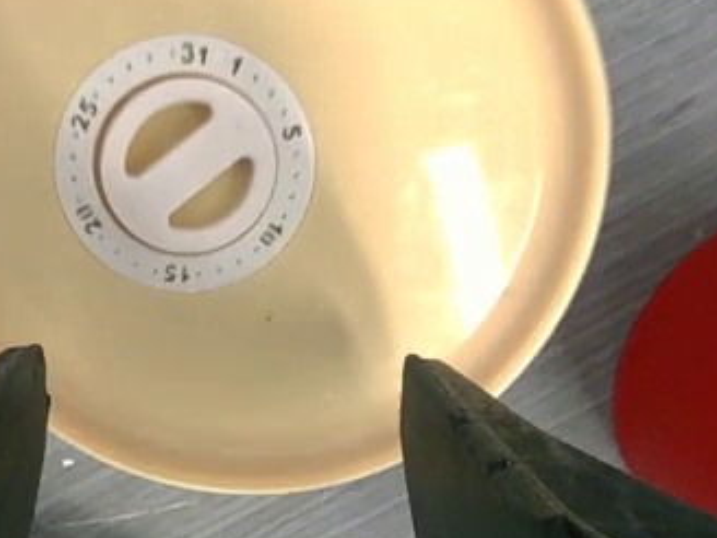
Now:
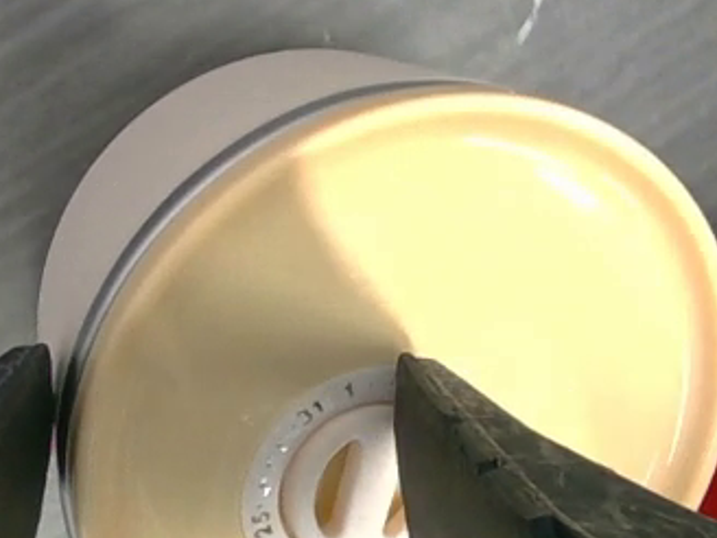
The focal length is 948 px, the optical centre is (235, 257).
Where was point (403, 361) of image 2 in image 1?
moved
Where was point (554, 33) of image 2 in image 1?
out of view
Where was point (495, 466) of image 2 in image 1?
on the gripper
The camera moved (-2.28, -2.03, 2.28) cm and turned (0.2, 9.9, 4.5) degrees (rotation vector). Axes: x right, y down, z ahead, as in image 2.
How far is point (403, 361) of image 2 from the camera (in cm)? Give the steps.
Match in image 1: it moved, so can't triangulate
Estimated depth ≈ 13.7 cm
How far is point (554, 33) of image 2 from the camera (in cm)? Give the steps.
Match in image 1: out of view, so can't triangulate
Estimated depth ≈ 21.4 cm
